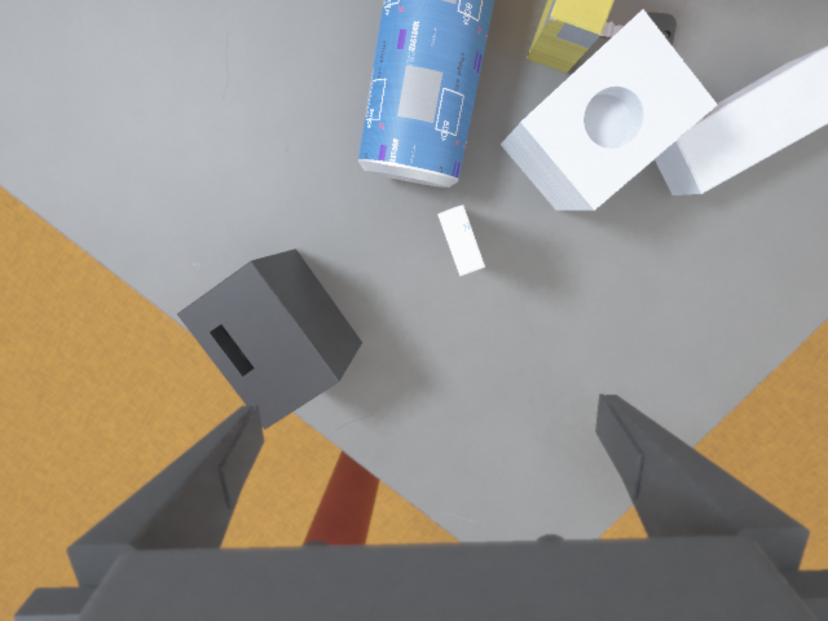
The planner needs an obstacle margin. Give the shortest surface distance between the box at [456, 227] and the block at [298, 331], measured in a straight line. about 7.6 cm
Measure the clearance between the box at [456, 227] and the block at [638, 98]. about 4.0 cm
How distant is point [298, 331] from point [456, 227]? about 8.8 cm
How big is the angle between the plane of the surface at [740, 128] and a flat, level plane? about 0°
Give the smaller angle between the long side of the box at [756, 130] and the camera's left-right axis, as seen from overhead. about 31°
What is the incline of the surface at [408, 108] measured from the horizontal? about 7°
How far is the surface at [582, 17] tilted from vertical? about 89°
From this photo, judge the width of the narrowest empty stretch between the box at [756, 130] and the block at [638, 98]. about 0.6 cm
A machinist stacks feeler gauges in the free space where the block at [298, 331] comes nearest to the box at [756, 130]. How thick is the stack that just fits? about 19.7 cm
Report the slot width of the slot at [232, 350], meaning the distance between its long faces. about 0.8 cm
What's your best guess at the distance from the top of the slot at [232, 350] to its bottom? about 1.2 cm
